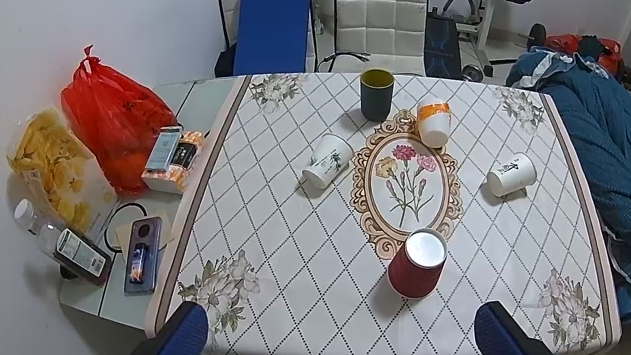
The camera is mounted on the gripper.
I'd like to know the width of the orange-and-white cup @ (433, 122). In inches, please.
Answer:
2.9 inches
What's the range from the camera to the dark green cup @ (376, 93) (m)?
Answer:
0.655 metres
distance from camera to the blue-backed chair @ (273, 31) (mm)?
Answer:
1187 millimetres
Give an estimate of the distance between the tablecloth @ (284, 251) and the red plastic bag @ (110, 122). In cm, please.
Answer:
46.9 centimetres
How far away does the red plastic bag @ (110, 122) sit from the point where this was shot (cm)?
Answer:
56.0 centimetres
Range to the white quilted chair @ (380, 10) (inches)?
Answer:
48.7 inches
